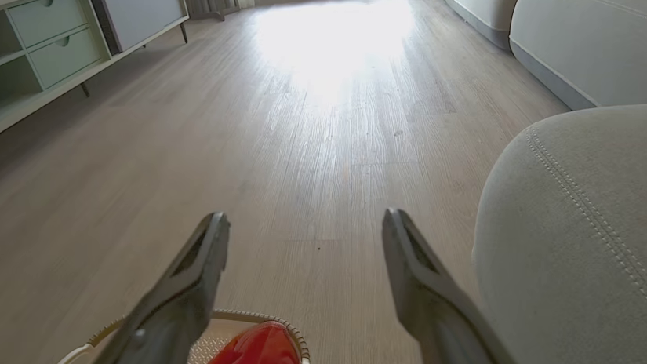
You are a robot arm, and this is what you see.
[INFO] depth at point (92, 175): 118.5 cm
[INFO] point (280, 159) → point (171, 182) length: 32.3 cm
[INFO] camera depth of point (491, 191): 51.1 cm
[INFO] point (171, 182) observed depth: 110.4 cm
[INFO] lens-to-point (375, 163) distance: 108.3 cm
